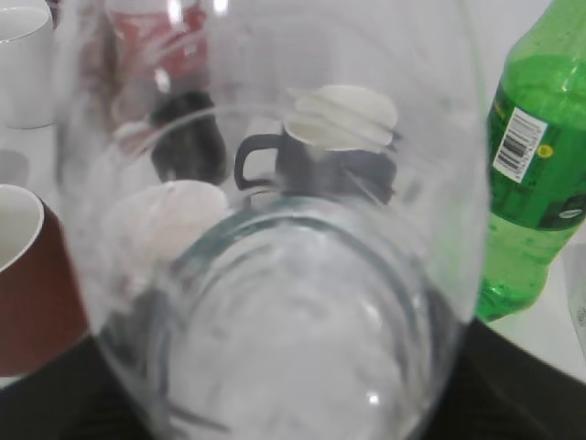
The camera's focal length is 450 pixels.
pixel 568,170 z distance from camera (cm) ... 18.3
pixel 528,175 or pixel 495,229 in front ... pixel 528,175
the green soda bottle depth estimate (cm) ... 19.0
